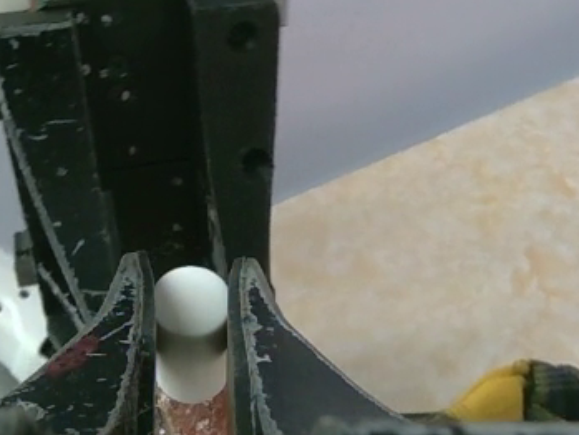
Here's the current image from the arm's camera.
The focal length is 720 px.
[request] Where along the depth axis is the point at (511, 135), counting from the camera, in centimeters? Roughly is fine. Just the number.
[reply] 69
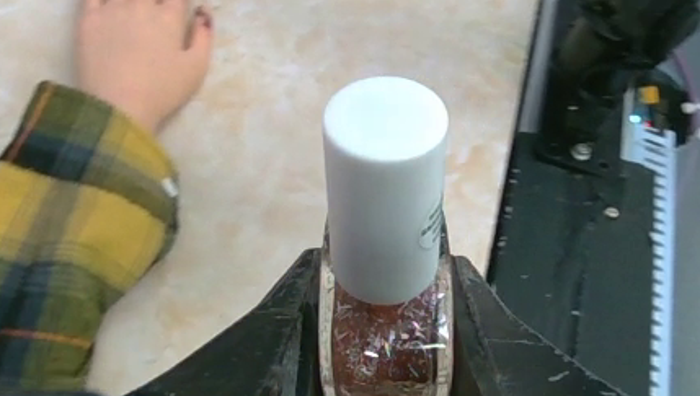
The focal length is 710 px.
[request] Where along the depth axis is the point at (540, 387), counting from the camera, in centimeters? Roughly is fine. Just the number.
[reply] 8
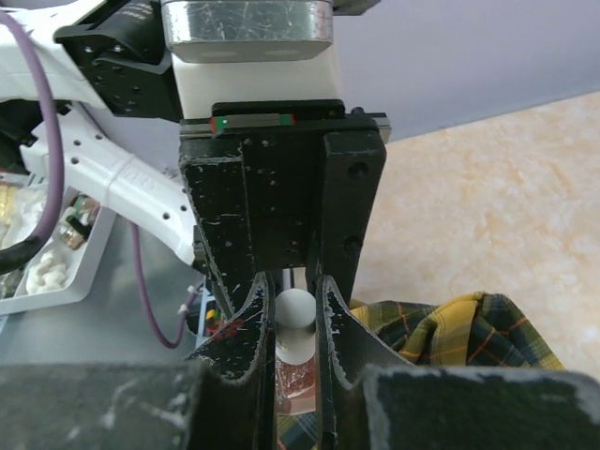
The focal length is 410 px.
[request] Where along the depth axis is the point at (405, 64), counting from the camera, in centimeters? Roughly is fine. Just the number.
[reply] 63
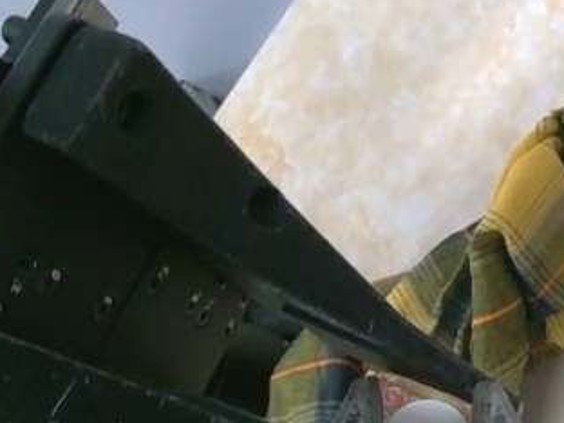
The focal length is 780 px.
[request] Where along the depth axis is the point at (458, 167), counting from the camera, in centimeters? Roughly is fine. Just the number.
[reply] 47
